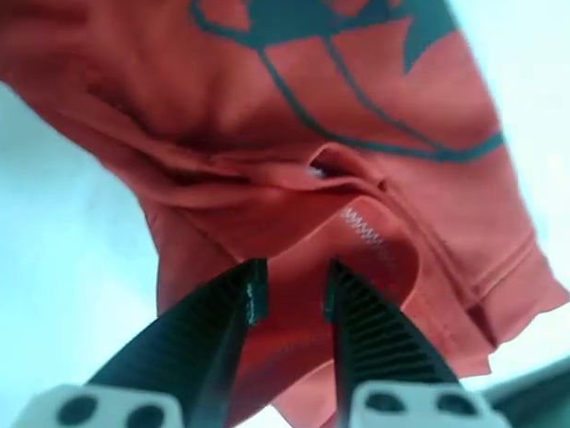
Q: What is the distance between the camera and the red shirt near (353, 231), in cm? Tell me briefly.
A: The camera sees the red shirt near (353, 231) at a depth of 14.3 cm.
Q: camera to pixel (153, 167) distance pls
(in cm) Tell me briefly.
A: Along the camera's viewing axis, pixel (153, 167) is 14.4 cm out.
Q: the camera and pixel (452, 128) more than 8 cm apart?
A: Yes.
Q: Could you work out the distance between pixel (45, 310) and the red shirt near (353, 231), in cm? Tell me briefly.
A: The 3D distance between pixel (45, 310) and the red shirt near (353, 231) comes to 14.1 cm.
